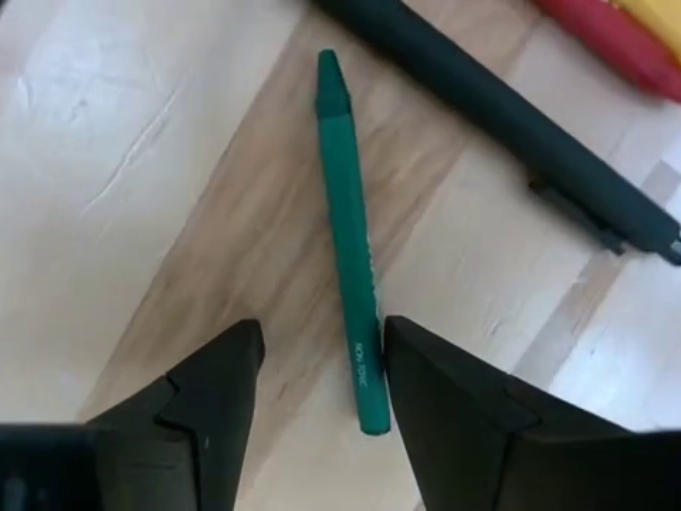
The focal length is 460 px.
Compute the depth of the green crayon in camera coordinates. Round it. About 9 cm.
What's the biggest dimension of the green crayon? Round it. Somewhere around 8 cm.
